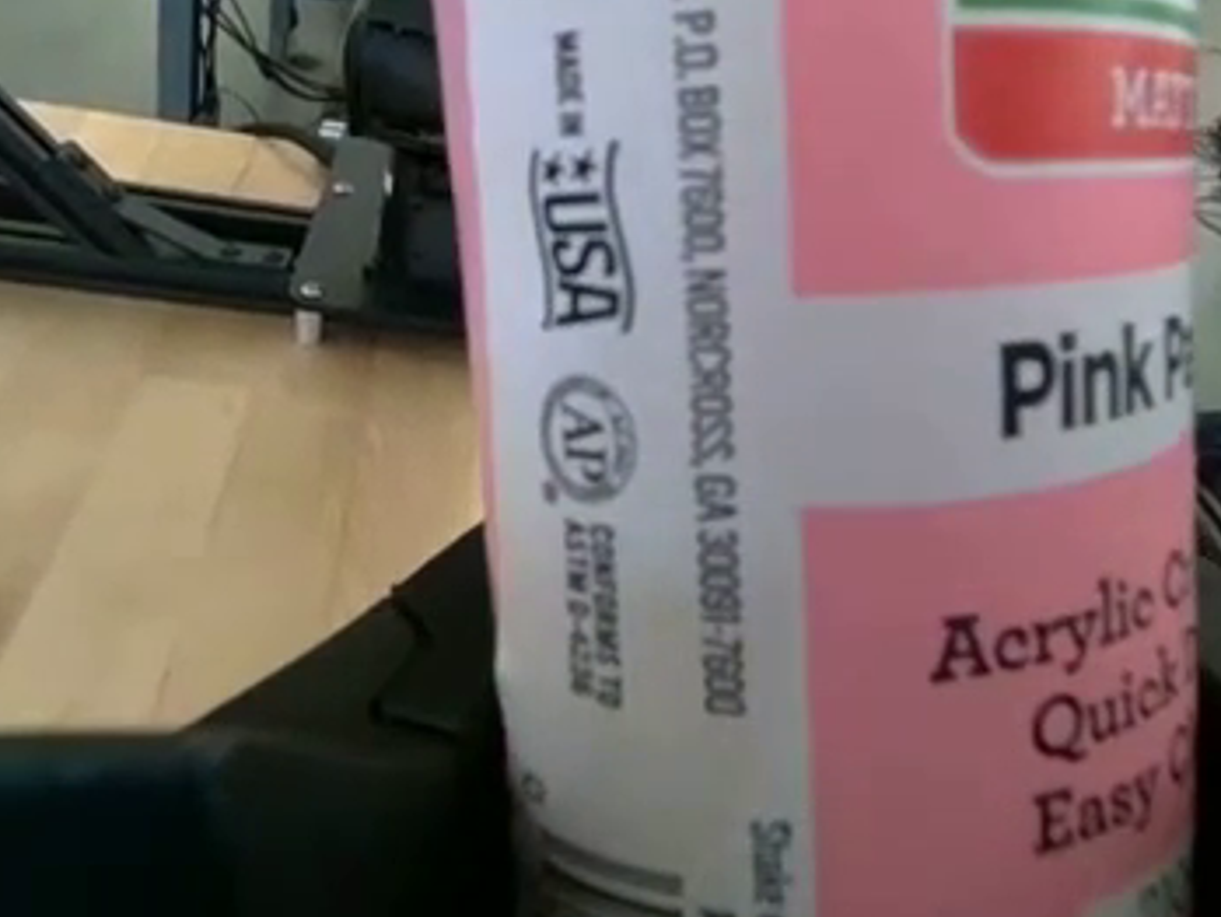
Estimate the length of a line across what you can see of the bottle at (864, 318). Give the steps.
True size ≈ 4.0 cm
Opposite edges: (467, 318), (1191, 318)
Size in pixels = 1191 - 467 = 724 px
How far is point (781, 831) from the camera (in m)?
0.057
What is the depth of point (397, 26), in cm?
46.8
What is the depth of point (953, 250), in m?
0.054
